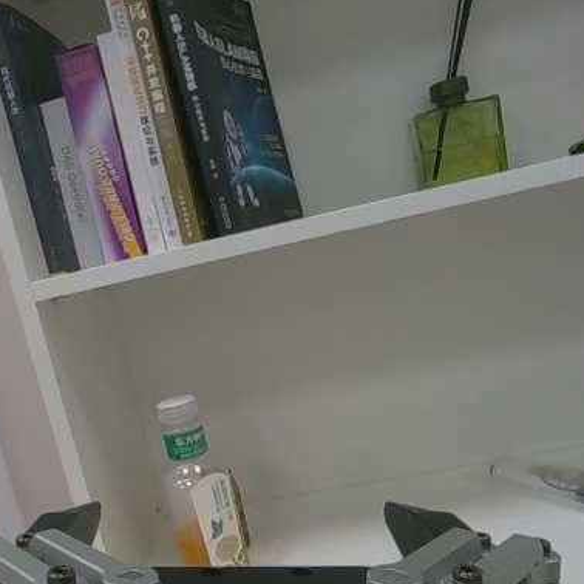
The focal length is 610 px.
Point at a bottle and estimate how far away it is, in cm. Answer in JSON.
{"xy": [459, 138], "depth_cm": 65.7}
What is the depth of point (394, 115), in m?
0.692
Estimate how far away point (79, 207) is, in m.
0.593
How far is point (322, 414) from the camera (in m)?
0.775
